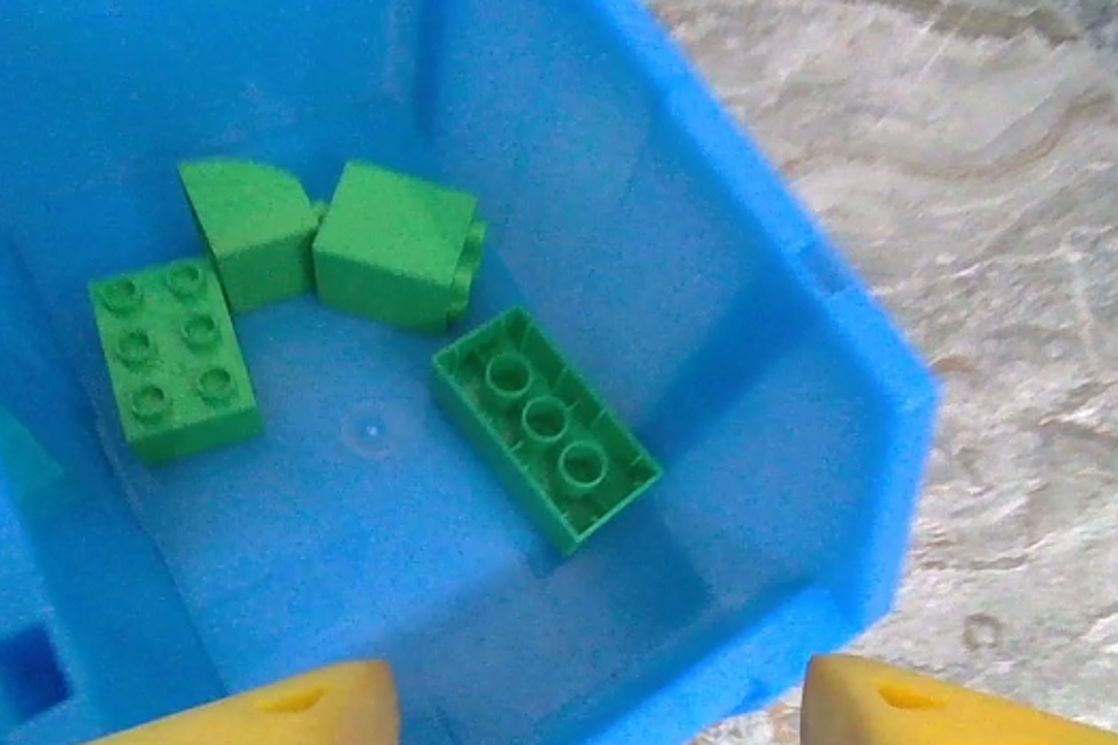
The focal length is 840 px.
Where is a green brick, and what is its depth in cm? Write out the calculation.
Position in the image: (553, 440)
Opposite edges: (464, 338), (614, 513)
Apparent span = √((614 - 464)² + (513 - 338)²) = 230 px
Physical span ≈ 6.4 cm
Depth = focal length × physical span / apparent span = 840 × 6.4 / 230 = 23.4 cm
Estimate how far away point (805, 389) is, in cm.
16.9
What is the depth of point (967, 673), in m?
0.25
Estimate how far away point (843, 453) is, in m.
0.17
